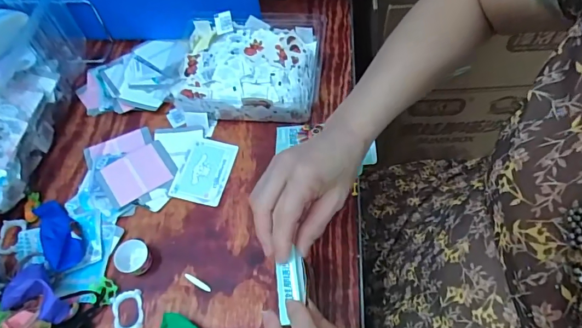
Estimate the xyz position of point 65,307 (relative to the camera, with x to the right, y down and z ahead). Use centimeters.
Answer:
(-23.6, 15.0, 43.5)

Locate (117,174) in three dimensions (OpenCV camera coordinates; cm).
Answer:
(-22.0, 1.4, 52.4)

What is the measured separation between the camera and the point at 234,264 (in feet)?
1.527

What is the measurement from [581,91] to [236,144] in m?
0.407

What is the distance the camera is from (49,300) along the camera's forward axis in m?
0.426

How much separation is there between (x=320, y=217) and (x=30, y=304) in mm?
337

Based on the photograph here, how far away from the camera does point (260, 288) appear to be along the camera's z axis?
1.464ft

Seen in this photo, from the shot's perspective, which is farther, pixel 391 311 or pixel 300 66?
pixel 300 66

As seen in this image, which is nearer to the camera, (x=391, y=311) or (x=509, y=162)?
(x=509, y=162)

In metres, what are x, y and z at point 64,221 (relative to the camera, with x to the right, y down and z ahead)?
(-0.271, 0.069, 0.494)

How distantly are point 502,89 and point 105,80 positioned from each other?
2.322 ft

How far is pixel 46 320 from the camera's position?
423mm

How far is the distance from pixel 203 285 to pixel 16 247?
9.27 inches

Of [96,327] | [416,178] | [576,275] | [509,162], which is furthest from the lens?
[416,178]

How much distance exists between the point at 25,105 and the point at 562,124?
58.7 centimetres

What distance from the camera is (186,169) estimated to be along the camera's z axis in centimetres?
53.1

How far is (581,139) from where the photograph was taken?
21.3 cm

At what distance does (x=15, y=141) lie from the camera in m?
0.511

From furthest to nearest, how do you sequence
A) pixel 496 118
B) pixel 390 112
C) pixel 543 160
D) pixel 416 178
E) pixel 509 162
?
pixel 496 118
pixel 416 178
pixel 390 112
pixel 509 162
pixel 543 160

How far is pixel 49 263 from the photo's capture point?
46.3 centimetres

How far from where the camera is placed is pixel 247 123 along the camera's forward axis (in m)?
0.565

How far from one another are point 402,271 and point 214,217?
0.228 metres

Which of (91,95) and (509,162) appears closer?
(509,162)
